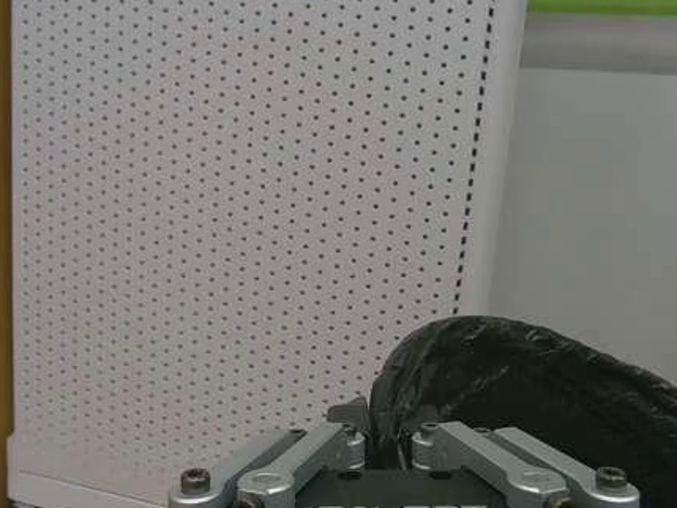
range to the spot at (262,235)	25.0 inches
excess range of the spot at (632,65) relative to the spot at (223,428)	10.8 inches
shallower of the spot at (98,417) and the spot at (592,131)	the spot at (98,417)
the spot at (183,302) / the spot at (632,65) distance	29.8 inches
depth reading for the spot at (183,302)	26.3 inches
